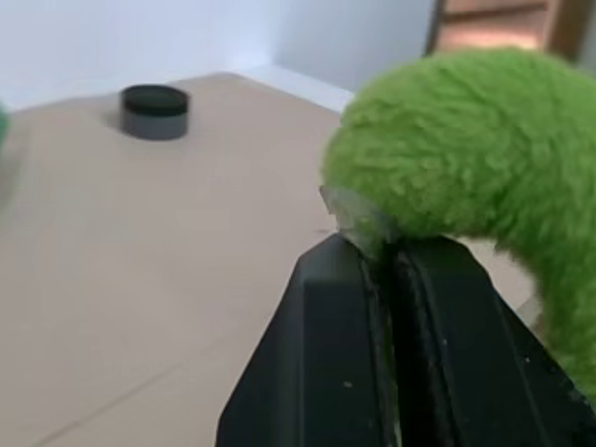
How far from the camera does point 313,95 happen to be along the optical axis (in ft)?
2.796

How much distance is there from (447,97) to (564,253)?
0.96 inches

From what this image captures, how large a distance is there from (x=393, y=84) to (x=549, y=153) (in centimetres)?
2.1

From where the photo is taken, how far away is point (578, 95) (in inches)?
3.38

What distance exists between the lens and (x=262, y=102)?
0.799 meters

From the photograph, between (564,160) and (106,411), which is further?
(106,411)

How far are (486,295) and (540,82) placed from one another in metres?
0.029

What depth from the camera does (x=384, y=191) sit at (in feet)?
0.274

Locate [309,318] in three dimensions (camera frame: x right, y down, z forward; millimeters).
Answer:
(1, 9, 71)

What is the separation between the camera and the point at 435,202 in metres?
0.083

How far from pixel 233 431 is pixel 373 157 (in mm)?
38

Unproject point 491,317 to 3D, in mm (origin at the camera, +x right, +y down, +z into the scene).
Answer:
(19, 9, 71)

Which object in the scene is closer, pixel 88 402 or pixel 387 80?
pixel 387 80

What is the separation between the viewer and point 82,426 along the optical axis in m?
0.334

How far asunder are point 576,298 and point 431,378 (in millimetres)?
34

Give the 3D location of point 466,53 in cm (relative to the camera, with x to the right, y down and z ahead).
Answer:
(2.1, -2.1, 8.8)

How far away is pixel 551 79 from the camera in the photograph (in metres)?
0.086

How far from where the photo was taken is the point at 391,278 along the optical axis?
84mm

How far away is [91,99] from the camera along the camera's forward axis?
0.722 meters
